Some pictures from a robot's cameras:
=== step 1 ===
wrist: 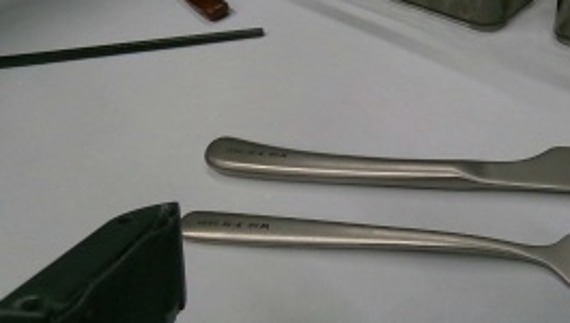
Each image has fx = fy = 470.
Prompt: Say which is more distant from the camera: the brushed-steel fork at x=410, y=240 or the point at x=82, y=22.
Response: the point at x=82, y=22

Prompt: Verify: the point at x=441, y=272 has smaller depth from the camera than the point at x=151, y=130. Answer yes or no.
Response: yes

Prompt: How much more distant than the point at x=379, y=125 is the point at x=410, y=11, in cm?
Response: ~5.0 cm

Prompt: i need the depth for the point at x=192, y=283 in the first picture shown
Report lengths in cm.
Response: ~16.7 cm

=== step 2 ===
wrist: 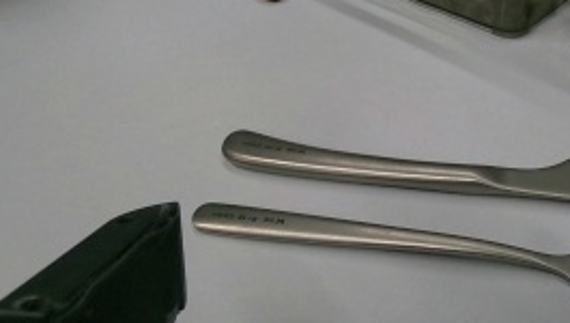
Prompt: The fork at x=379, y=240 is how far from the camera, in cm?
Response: ~15.4 cm

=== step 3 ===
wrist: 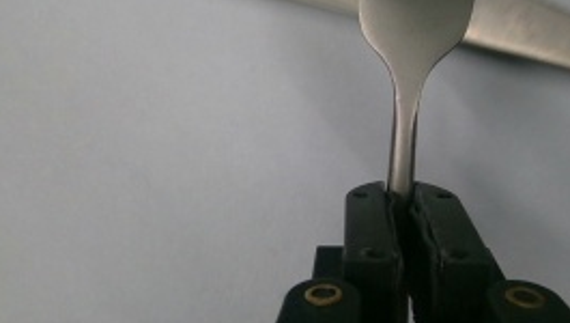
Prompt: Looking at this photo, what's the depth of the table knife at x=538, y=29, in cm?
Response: ~11.2 cm

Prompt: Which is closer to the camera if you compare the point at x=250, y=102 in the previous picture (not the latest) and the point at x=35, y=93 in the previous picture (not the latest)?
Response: the point at x=250, y=102 in the previous picture (not the latest)

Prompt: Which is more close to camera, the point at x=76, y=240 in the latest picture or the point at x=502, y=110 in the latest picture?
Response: the point at x=502, y=110 in the latest picture

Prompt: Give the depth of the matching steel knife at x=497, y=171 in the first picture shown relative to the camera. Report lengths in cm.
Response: ~15.6 cm

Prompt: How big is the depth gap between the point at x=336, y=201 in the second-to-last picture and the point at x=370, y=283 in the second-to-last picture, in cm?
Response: ~2.6 cm

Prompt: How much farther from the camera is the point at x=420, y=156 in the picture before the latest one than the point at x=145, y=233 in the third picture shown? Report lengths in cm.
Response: 3.8 cm

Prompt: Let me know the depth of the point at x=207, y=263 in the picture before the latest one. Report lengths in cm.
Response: ~17.0 cm

